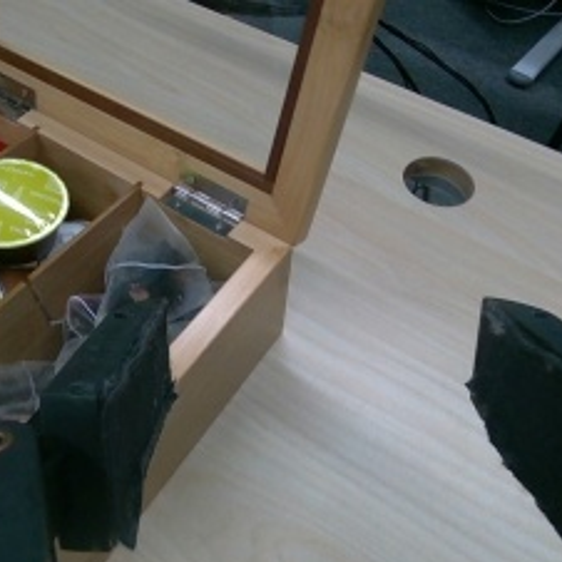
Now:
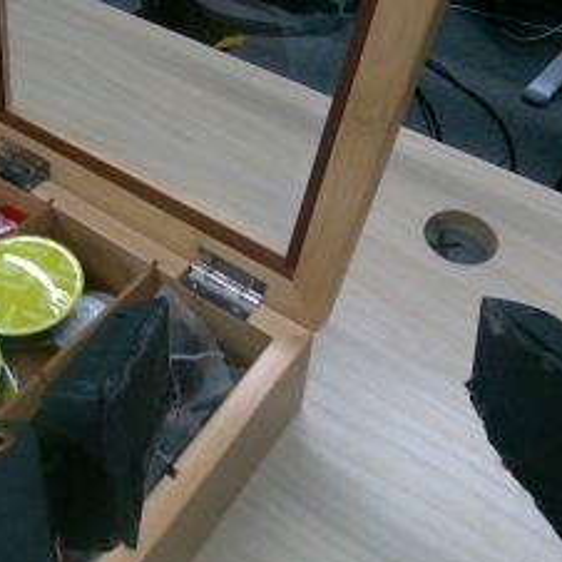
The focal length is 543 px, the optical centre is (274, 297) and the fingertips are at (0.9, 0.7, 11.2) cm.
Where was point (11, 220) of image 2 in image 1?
out of view
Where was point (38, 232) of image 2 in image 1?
[25, 156]
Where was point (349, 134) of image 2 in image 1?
[324, 39]
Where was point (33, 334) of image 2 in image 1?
[19, 247]
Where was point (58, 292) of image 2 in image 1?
[44, 210]
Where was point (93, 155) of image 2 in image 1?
[78, 83]
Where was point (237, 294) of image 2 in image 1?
[219, 212]
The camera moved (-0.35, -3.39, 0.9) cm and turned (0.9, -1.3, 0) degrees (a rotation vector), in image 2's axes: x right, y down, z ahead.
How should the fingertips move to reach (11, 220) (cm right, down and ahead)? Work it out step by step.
In image 1: out of view, so can't triangulate
Estimated depth ≈ 29.3 cm
Right of the camera = (x − centre x) × depth ÷ focal length = (11 − 274) × 29.3 ÷ 543 = -14.2 cm
Down from the camera = (y − centre y) × depth ÷ focal length = (220 − 297) × 29.3 ÷ 543 = -4.2 cm
Offset = (right, down, depth) − fingertips = (-14.2, -4.2, 29.3) − (0.9, 0.7, 11.2) = (-15.1, -4.9, 18.1) cm
Between the fingers? no
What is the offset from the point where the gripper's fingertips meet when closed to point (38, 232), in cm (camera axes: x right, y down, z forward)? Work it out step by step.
In image 1: (25, 156)
Lens distortion: small
Corrected for the turn = (25, 156) rotated by (-0.9, 1.3, 0) degrees = (41, 166)
Parallax in y = 166 − 232 = -66 px
Pixels from centre = 166 − 297 = -131 px
Depth = (focal length × move down − pixels from centre × move ahead) ÷ parallax = (543 × (-3.39) − (-131) × 0.9) ÷ (-66) = (-1840.77 − (-117.9)) ÷ (-66) = -1722.87 ÷ (-66) = 26.1 cm
Right of the camera = (x − centre x) × depth ÷ focal length = (38 − 274) × 26.1 ÷ 543 = -11.3 cm
Down from the camera = (y − centre y) × depth ÷ focal length = (232 − 297) × 26.1 ÷ 543 = -3.1 cm
Offset = (right, down, depth) − fingertips = (-11.3, -3.1, 26.1) − (0.9, 0.7, 11.2) = (-12.2, -3.8, 14.9) cm
Between the fingers? no
